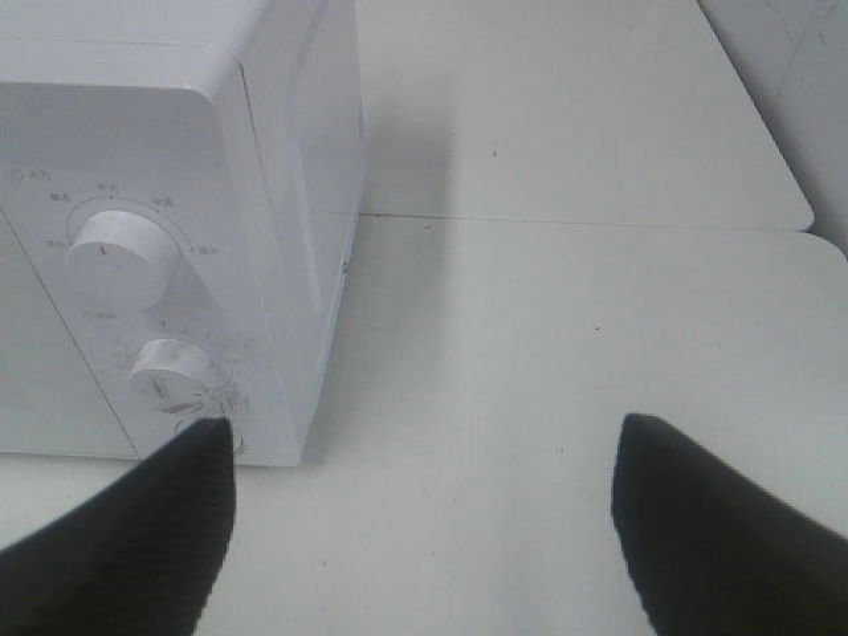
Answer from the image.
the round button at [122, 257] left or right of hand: left
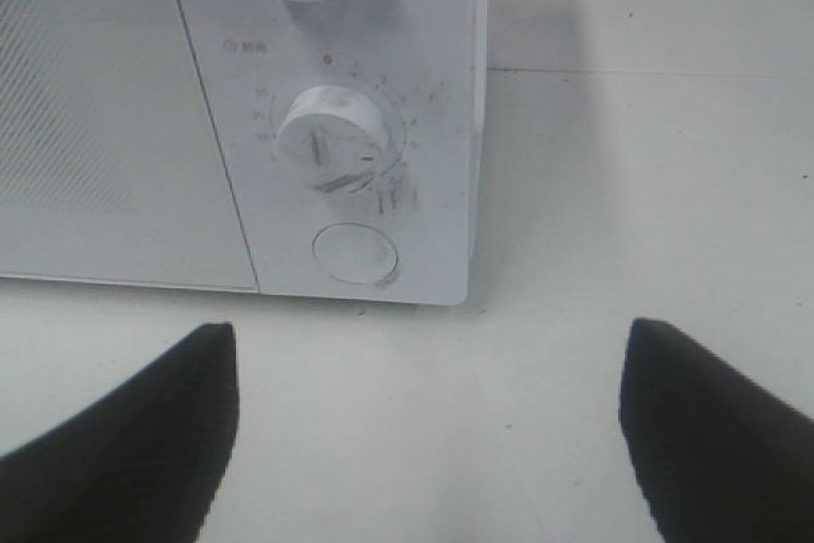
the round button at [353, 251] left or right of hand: left
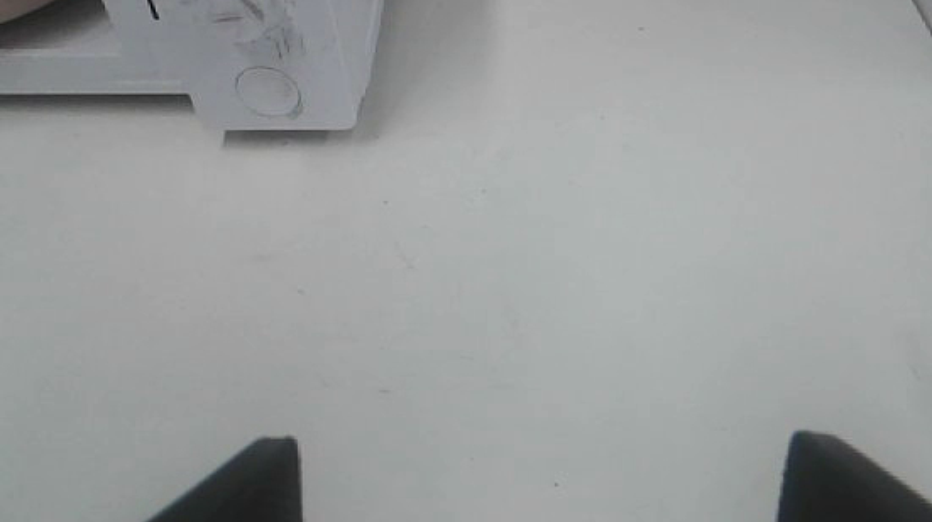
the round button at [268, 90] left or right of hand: left
